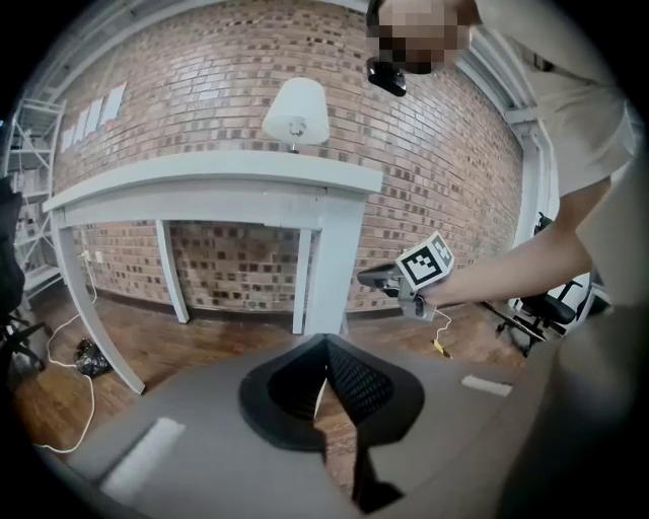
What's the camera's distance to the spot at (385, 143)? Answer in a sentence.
Relative to the camera, the spot at (385, 143) sits at a depth of 0.691 meters.
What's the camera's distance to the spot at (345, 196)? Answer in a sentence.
Relative to the camera, the spot at (345, 196) sits at a depth of 0.171 meters.
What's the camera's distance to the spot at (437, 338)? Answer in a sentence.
Relative to the camera, the spot at (437, 338) sits at a depth of 0.886 meters.
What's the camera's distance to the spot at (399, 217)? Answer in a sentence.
Relative to the camera, the spot at (399, 217) sits at a depth of 0.853 meters.
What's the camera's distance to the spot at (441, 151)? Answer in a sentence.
Relative to the camera, the spot at (441, 151) sits at a depth of 0.759 meters.
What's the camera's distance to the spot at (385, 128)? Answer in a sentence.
Relative to the camera, the spot at (385, 128) sits at a depth of 0.660 meters.
